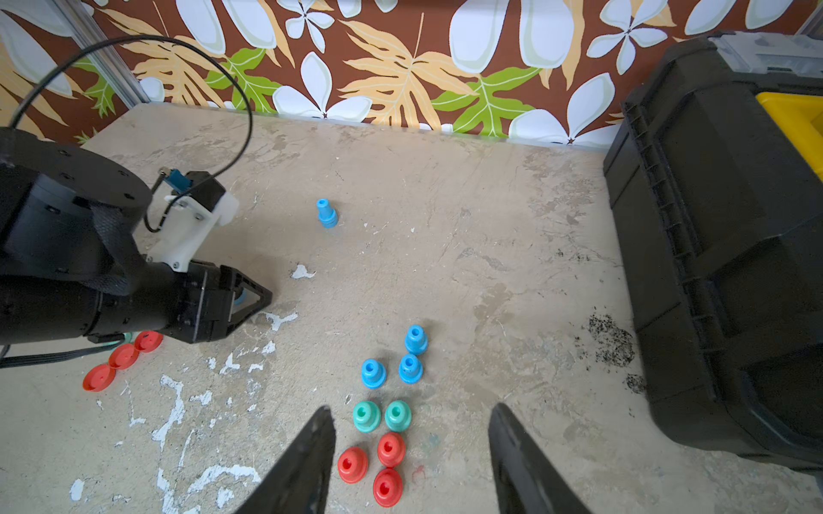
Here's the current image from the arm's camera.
Under 0.19 m from my fingertips to the black toolbox located at (716, 191)? Reply YES or NO. Answer: NO.
How far is it from the fingertips to the small round blue plastic cap located at (327, 215)? Answer: Approximately 0.361 m.
